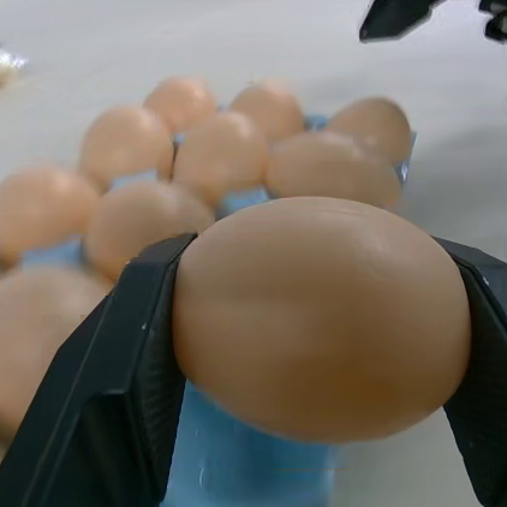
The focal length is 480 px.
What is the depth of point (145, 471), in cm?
6.4
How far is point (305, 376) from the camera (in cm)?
6.6
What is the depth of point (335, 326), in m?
0.067
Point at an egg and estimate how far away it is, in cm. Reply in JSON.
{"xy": [322, 323], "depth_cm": 6.7}
